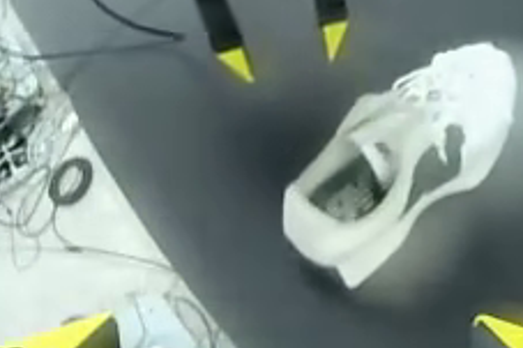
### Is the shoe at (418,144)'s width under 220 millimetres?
Yes.

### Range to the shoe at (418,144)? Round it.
16 inches.

